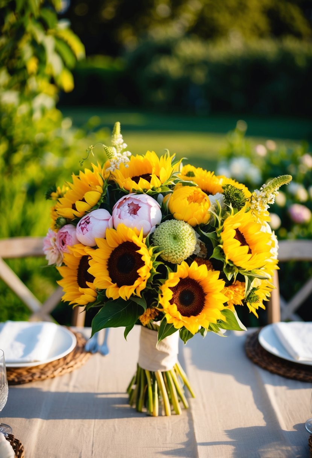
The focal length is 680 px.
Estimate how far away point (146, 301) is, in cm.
106.4
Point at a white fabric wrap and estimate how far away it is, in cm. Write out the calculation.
Location: (158, 352)
Edge pixels: (139, 339), (176, 362)
Size in the image = √((176 − 139)² + (362 − 339)²) = 44 px
True size ≈ 7.5 cm
Depth = focal length × true size / size in the image = 680 × 7.5 / 44 = 115.9 cm
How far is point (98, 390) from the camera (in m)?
1.25
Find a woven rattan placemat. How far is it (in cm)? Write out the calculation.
Location: (52, 366)
Edge pixels: (8, 382), (90, 353)
Size in the image = √((90 − 8)² + (382 − 353)²) = 87 px
True size ≈ 16.5 cm
Depth = focal length × true size / size in the image = 680 × 16.5 / 87 = 129.0 cm
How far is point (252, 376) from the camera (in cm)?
129.8
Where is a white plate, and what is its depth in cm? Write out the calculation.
Location: (55, 350)
Edge pixels: (7, 367), (75, 335)
Size in the image = √((75 − 7)² + (367 − 335)²) = 75 px
True size ≈ 14.6 cm
Depth = focal length × true size / size in the image = 680 × 14.6 / 75 = 132.4 cm
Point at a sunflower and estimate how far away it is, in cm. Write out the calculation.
Location: (120, 262)
Edge pixels: (117, 298), (123, 225)
Size in the image = √((123 − 117)² + (298 − 225)²) = 73 px
True size ≈ 11.3 cm
Depth = focal length × true size / size in the image = 680 × 11.3 / 73 = 105.3 cm
